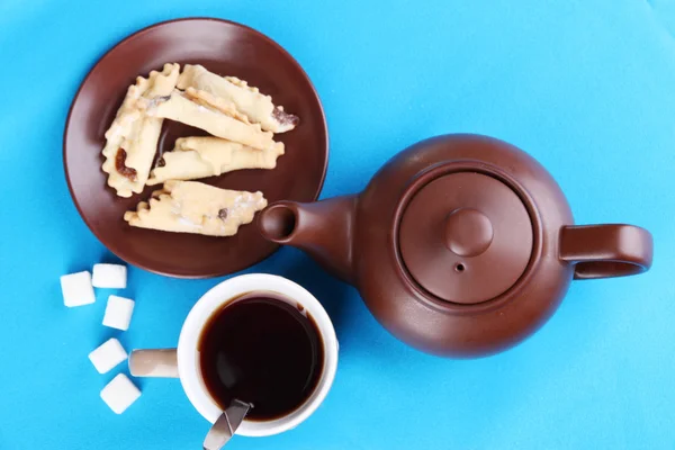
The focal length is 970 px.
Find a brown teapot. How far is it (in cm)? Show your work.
Position in the image: (457, 243)
Opposite edges: (261, 230), (649, 257)
Apparent size = sqrt((649 - 261)^2 + (257 - 230)^2) = 389 px
Actual size: about 20.2 cm
Depth = focal length * actual size / apparent size = 970 * 20.2 / 389 = 50.4 cm
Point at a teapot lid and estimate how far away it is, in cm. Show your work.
Position in the image: (466, 237)
Opposite edges: (399, 231), (531, 244)
Apparent size = sqrt((531 - 399)^2 + (244 - 231)^2) = 133 px
Actual size: about 6.7 cm
Depth = focal length * actual size / apparent size = 970 * 6.7 / 133 = 48.9 cm
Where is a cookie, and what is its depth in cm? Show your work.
Position in the image: (196, 209)
Opposite edges: (125, 213), (266, 205)
Apparent size = sqrt((266 - 125)^2 + (213 - 205)^2) = 141 px
Actual size: about 8.9 cm
Depth = focal length * actual size / apparent size = 970 * 8.9 / 141 = 61.2 cm
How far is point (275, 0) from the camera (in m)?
0.665
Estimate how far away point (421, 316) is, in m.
0.516
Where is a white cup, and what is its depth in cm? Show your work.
Position in the image: (190, 350)
Opposite edges: (129, 363), (336, 339)
Apparent size = sqrt((336 - 129)^2 + (363 - 339)^2) = 208 px
Actual size: about 12.2 cm
Depth = focal length * actual size / apparent size = 970 * 12.2 / 208 = 56.9 cm
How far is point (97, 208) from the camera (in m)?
0.620
